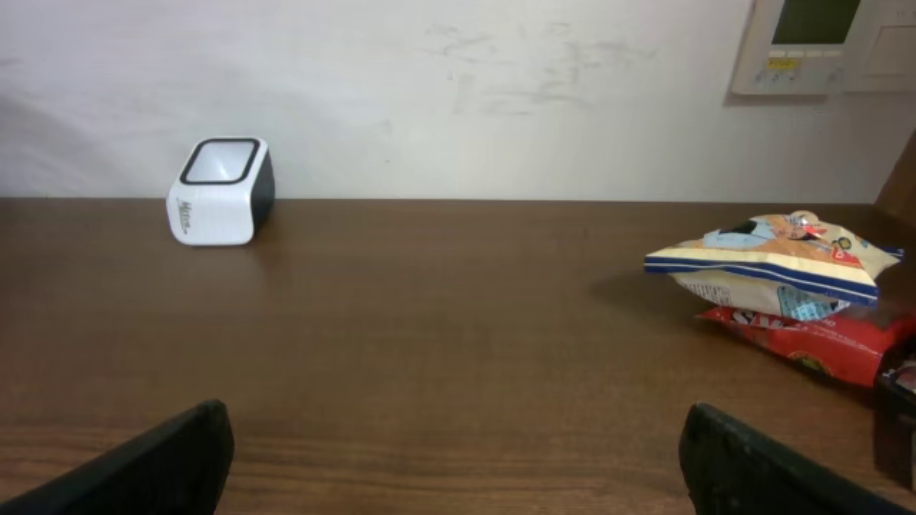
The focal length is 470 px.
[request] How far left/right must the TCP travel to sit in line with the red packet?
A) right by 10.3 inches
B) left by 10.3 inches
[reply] A
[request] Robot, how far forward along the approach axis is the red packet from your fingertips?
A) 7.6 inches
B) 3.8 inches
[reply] A
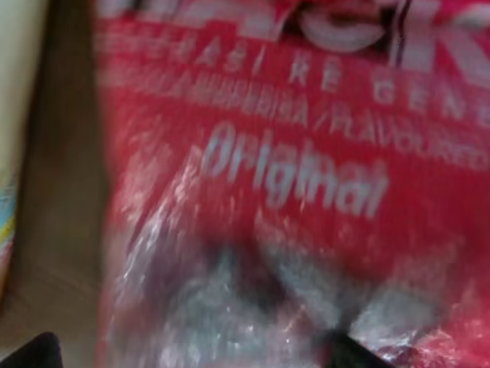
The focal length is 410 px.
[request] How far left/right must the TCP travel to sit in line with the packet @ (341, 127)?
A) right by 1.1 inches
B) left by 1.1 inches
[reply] A
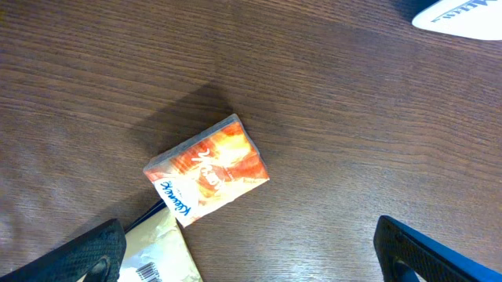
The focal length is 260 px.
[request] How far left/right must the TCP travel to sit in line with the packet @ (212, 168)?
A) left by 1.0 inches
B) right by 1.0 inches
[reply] A
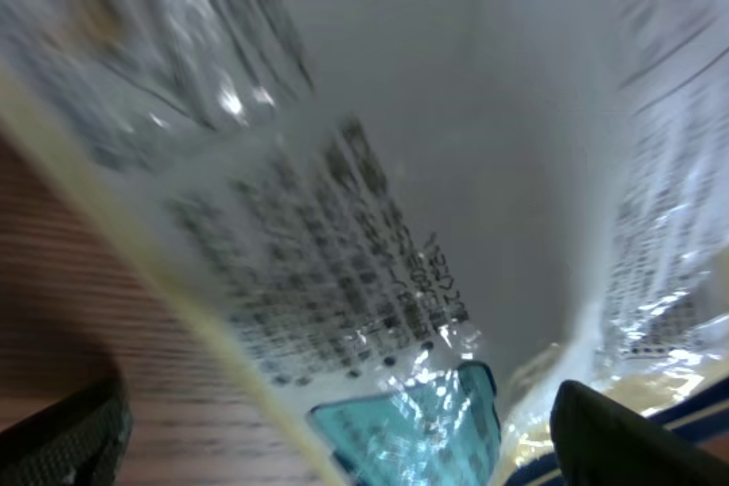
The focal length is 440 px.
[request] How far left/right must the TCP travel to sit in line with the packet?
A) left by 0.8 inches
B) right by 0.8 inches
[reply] B
